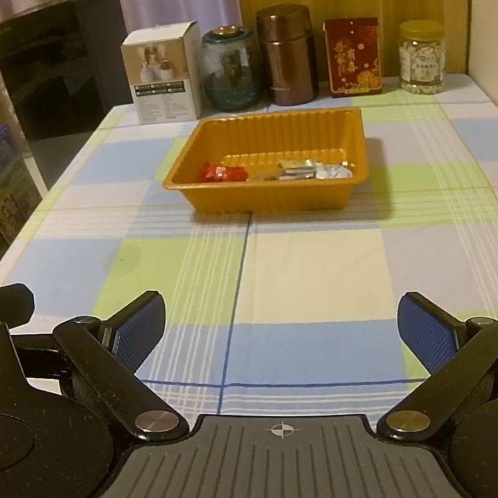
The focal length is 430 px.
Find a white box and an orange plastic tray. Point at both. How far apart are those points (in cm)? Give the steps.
White box: pixel (160, 56), depth ≈ 78.6 cm
Orange plastic tray: pixel (252, 141), depth ≈ 71.9 cm
Offset across the image ≈ 26.2 cm
Depth offset = 78.6 - 71.9 = 6.7 cm
Distance = √(offset across the image² + depth offset²) = √(26.2² + 6.7²) = 27.0 cm
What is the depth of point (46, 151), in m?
1.158
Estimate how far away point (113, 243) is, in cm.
57.1
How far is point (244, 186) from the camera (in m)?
0.541
